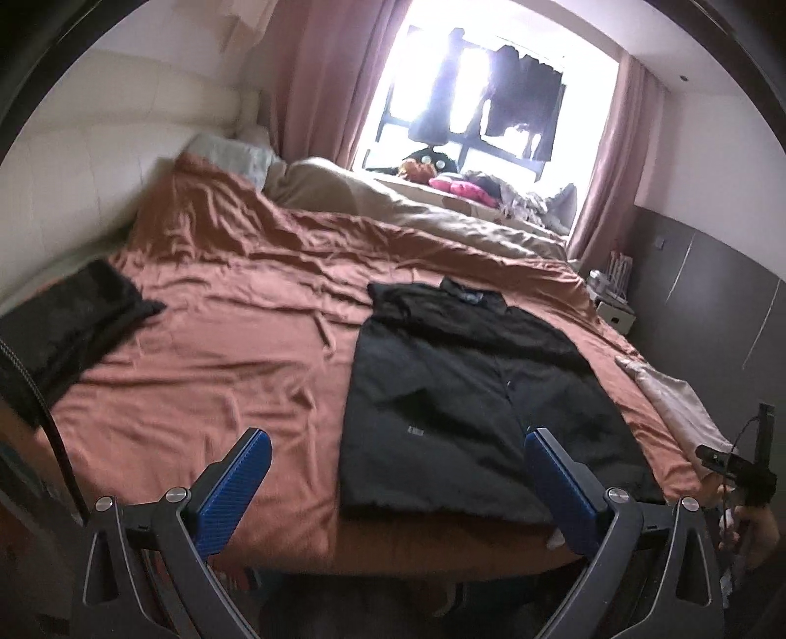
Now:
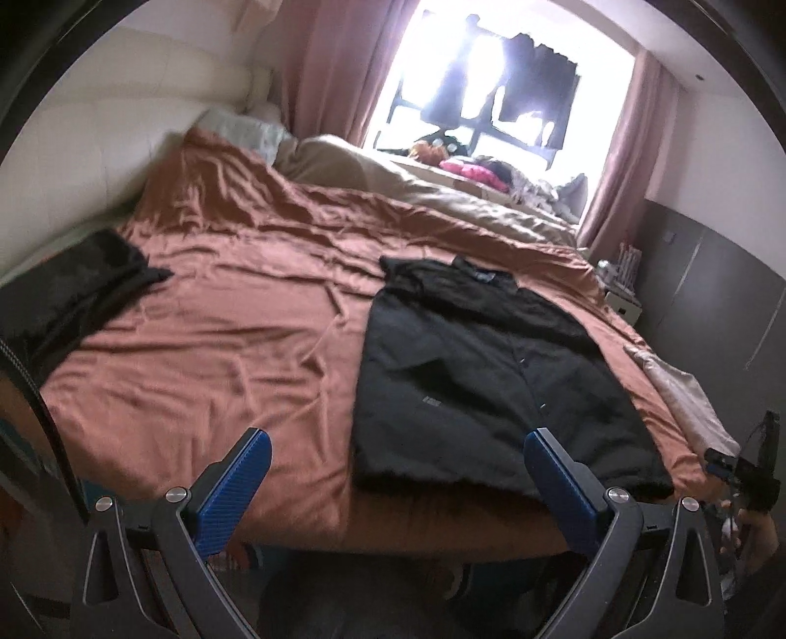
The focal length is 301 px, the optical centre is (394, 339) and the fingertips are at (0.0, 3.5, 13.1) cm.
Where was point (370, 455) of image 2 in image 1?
[355, 487]
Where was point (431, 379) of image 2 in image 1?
[416, 409]
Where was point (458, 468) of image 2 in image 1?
[438, 498]
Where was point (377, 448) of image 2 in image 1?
[362, 479]
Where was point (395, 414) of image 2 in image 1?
[380, 445]
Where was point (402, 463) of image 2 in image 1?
[385, 494]
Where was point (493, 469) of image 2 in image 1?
[474, 497]
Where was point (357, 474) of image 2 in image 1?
[343, 505]
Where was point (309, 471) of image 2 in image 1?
[298, 501]
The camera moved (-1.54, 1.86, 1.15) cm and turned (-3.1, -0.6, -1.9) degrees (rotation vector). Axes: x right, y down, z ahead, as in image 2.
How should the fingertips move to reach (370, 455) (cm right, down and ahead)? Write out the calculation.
In image 1: (355, 487)
Lens distortion: too large to triangulate
Estimated depth ≈ 22.2 cm
Right of the camera ≈ -1.9 cm
Down from the camera ≈ 9.0 cm
Offset = (right, down, depth) − fingertips = (-1.9, 9.0, 22.2) − (0.0, 3.5, 13.1) = (-1.9, 5.5, 9.1) cm
Would the fingertips close on that exact spot? no
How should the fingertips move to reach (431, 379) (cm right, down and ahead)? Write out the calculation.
In image 1: (416, 409)
Lens distortion: small
Corrected for the turn = (416, 409) rotated by (3.1, 0.6, 1.9) degrees = (417, 393)
Parallax in x = 417 − 431 = -14 px
Pixels from centre = 417 − 394 = 23 px
Depth = (focal length × move right − pixels from centre × move ahead) ÷ parallax = (301 × (-1.54) − 23 × 1.15) ÷ (-14) = (-463.54 − 26.45) ÷ (-14) = -489.99 ÷ (-14) = 35.0 cm
Right of the camera = (x − centre x) × depth ÷ focal length = (431 − 394) × 35.0 ÷ 301 = 4.3 cm
Down from the camera = (y − centre y) × depth ÷ focal length = (379 − 339) × 35.0 ÷ 301 = 4.7 cm
Offset = (right, down, depth) − fingertips = (4.3, 4.7, 35.0) − (0.0, 3.5, 13.1) = (4.3, 1.2, 21.9) cm
Would the fingertips close on that exact spot? no
